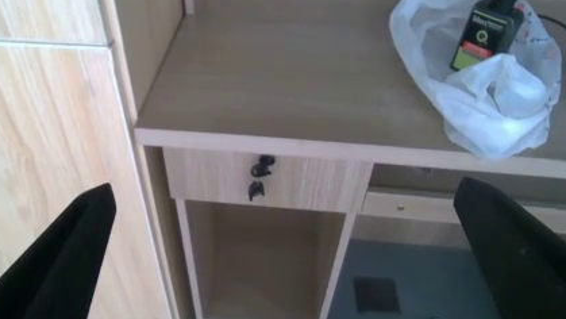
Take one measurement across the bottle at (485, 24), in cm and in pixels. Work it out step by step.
Real span ≈ 6.3 cm
Endpoints: (469, 16), (513, 38)
Span in the image = √((513 - 469)² + (38 - 16)²) = 49 px
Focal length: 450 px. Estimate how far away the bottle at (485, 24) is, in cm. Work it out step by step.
Distance from the camera = focal length × real span / span in the image = 450 × 6.3 / 49 = 57.9 cm
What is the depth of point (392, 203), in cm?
61.5
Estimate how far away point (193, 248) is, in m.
0.760
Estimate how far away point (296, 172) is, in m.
0.587
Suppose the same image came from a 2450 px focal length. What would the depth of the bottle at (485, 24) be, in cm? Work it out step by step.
Distance from the camera = focal length × real span / span in the image = 2450 × 6.3 / 49 = 315.0 cm
